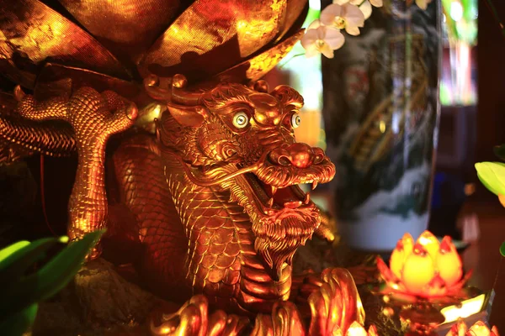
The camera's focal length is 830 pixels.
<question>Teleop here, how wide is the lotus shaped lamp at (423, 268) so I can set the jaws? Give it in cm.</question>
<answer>13.0 centimetres</answer>
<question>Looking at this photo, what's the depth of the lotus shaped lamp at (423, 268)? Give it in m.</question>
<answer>1.163 metres</answer>
